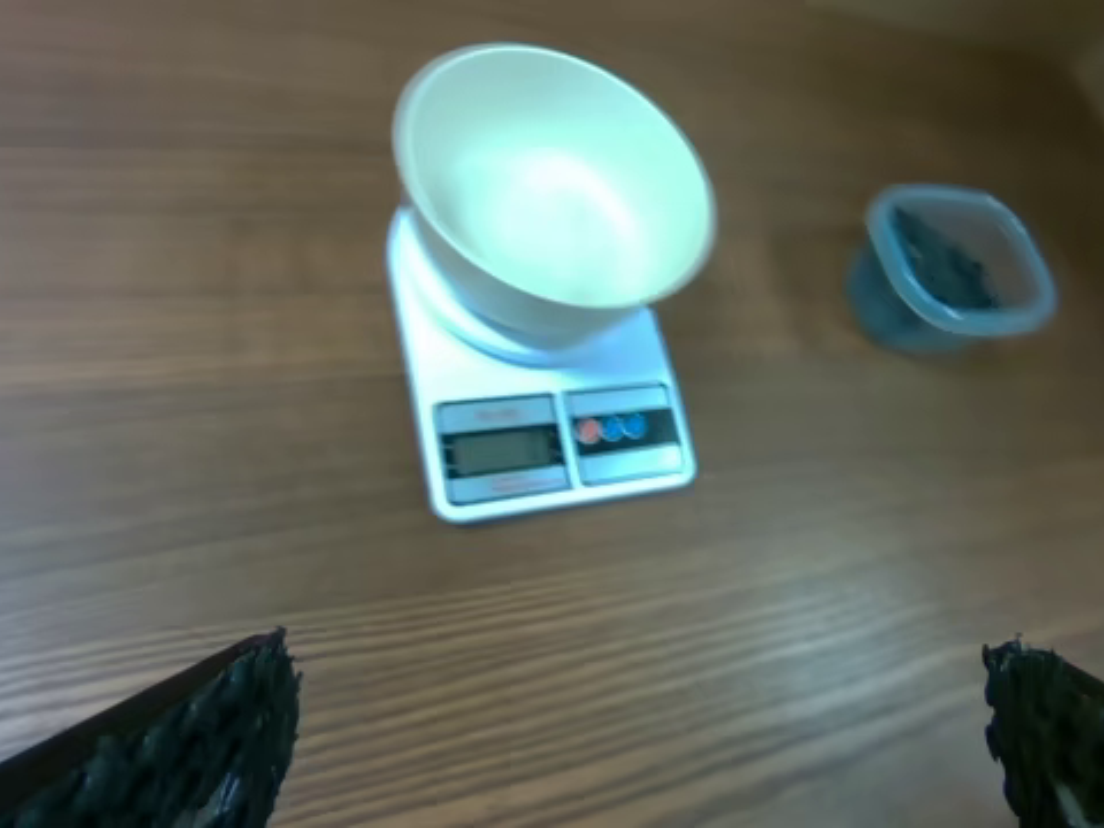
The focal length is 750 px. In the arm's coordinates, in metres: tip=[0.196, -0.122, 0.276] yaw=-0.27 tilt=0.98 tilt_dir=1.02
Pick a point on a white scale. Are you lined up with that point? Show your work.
White scale: pixel (553, 426)
Going straight down, the gripper lands at: (406, 757)
Gap right in the picture ≈ 0.050 m
Gap up in the picture ≈ 0.166 m
Picture right, in the arm's axes = (cos(yaw), sin(yaw)) = (cos(-0.27), sin(-0.27)) = (0.964, -0.267)
Picture up, in the arm's axes = (-sin(yaw), cos(yaw)) = (0.267, 0.964)
Move = gap right × picture right + gap up × picture up = 0.050 × (0.964, -0.267) + 0.166 × (0.267, 0.964) = (0.093, 0.147) m
Goal = tip + move = (0.196, -0.122) + (0.093, 0.147) = (0.289, 0.025) m
Length of the move = √(0.093² + 0.147²) = 0.174 m
Lined up (within 0.02 m)? 0.174 ≥ 0.02, so no
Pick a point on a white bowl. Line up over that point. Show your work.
White bowl: pixel (548, 164)
Going straight down, the gripper lands at: (406, 757)
Gap right in the picture ≈ 0.026 m
Gap up in the picture ≈ 0.322 m
Picture right, in the arm's axes = (cos(yaw), sin(yaw)) = (cos(-0.27), sin(-0.27)) = (0.964, -0.267)
Picture up, in the arm's axes = (-sin(yaw), cos(yaw)) = (0.267, 0.964)
Move = gap right × picture right + gap up × picture up = 0.026 × (0.964, -0.267) + 0.322 × (0.267, 0.964) = (0.111, 0.303) m
Goal = tip + move = (0.196, -0.122) + (0.111, 0.303) = (0.307, 0.181) m
Length of the move = √(0.111² + 0.303²) = 0.323 m
Lined up before the move (within 0.02 m)? 0.323 ≥ 0.02, so no
